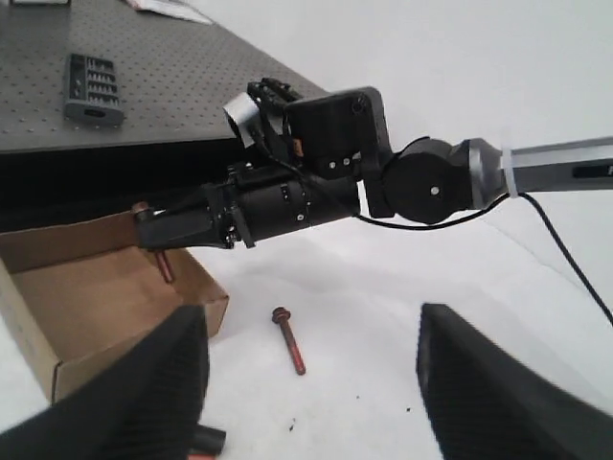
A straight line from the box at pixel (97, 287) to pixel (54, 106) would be 278 mm long.
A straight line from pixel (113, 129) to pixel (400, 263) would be 418 mm long.
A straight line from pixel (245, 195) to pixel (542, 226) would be 601 mm long.
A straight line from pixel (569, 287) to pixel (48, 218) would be 745 mm long.
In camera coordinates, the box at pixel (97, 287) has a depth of 450 mm.
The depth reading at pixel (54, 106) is 599 mm.
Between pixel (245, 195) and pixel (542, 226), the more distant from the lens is pixel (542, 226).
